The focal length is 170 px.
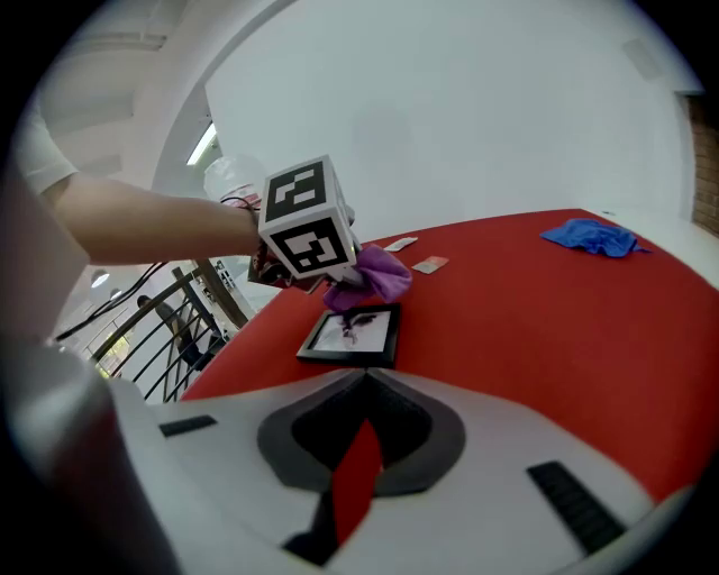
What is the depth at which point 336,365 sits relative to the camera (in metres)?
0.22

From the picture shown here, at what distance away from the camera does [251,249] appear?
15.6 cm

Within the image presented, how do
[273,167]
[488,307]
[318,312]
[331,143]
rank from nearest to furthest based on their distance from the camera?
[488,307]
[318,312]
[331,143]
[273,167]

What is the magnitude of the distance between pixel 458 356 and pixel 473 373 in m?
0.03

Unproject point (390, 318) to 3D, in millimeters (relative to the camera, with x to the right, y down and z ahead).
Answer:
(43, 50, 256)

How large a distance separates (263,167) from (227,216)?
2.448ft

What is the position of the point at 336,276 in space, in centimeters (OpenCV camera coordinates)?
(-3.0, -1.1, 19.1)

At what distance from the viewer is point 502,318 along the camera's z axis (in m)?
0.19

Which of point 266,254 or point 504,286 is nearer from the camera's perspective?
point 266,254

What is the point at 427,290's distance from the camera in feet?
1.00

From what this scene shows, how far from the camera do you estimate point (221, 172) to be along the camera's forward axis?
1.532 feet

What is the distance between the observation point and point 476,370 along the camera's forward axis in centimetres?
15.2

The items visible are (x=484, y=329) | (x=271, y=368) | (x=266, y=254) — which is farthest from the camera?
(x=271, y=368)

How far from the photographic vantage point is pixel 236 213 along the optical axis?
137 millimetres

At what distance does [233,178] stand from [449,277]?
0.80 m

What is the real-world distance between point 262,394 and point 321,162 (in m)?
0.17

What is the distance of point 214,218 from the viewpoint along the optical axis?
12.0 cm

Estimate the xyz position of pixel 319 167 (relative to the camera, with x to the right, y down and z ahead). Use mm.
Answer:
(-36, -99, 123)

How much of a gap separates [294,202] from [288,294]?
0.46 metres

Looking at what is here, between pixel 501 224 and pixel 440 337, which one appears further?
pixel 501 224

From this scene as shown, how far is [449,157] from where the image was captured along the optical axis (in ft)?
1.56

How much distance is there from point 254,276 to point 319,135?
698 mm

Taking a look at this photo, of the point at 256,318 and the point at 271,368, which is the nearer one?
the point at 271,368
